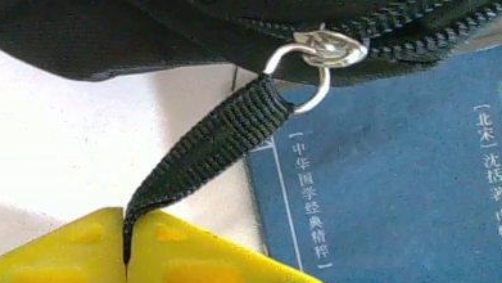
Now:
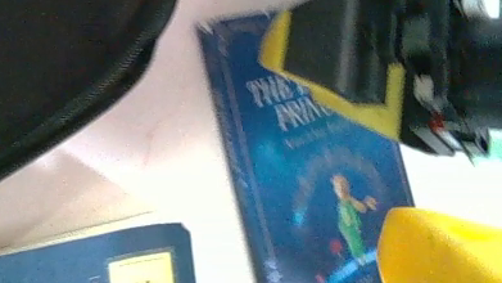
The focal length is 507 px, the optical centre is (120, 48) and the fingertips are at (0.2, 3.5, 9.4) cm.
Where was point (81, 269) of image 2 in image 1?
[458, 95]
